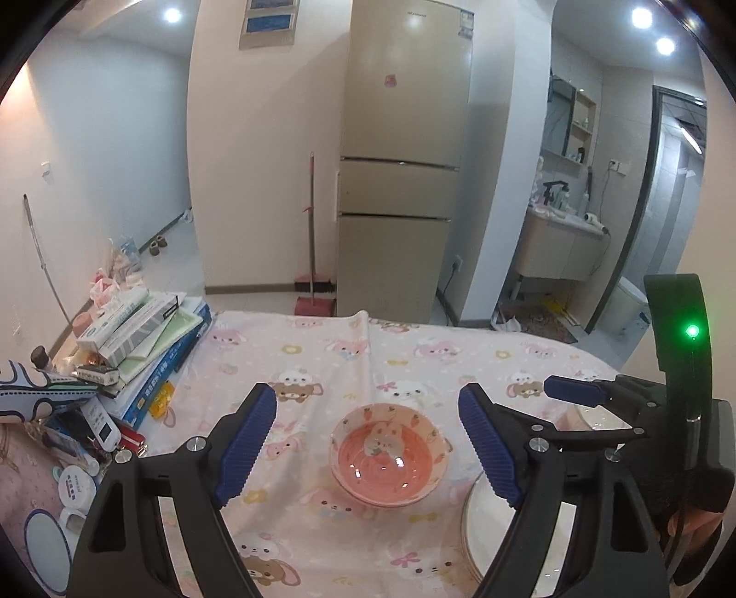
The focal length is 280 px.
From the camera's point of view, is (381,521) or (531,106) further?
(531,106)

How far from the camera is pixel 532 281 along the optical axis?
2.12m

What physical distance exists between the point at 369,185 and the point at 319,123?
1.952ft

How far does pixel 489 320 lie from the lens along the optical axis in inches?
69.09

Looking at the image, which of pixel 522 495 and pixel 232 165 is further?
pixel 232 165

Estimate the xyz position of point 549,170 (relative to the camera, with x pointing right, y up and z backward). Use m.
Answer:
(1.324, 1.022, -1.562)

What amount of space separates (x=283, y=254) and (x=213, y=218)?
0.53 metres

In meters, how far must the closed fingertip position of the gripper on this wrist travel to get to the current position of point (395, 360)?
0.34

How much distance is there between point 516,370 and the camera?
0.47 meters

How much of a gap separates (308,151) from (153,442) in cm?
151.9

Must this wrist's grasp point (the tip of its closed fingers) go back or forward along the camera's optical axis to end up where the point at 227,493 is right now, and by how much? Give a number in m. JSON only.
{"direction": "back", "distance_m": 0.066}

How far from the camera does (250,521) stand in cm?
21.9

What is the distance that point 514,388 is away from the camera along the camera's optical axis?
0.43m

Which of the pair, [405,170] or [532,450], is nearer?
[532,450]

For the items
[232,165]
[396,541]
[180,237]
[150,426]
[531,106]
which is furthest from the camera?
[180,237]

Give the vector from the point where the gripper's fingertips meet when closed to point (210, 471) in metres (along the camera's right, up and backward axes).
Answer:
(-0.047, -0.013, 0.066)

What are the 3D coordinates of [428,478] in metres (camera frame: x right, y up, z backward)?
(0.065, -0.178, -0.256)

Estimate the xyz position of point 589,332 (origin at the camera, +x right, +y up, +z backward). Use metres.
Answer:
(1.873, -0.187, -1.834)

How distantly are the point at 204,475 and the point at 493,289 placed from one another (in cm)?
175.1

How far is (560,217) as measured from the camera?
1345 millimetres

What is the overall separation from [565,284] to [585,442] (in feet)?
8.48

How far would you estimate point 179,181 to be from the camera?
9.330 ft

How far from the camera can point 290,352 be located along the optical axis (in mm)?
462

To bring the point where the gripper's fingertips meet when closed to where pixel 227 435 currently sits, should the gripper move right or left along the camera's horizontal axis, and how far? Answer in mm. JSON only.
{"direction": "left", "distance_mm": 46}

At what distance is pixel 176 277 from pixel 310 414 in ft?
7.51

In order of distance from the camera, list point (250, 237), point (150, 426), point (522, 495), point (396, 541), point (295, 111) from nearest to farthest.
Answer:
point (522, 495), point (396, 541), point (150, 426), point (295, 111), point (250, 237)

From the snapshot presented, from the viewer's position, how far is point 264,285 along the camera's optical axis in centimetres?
182.1
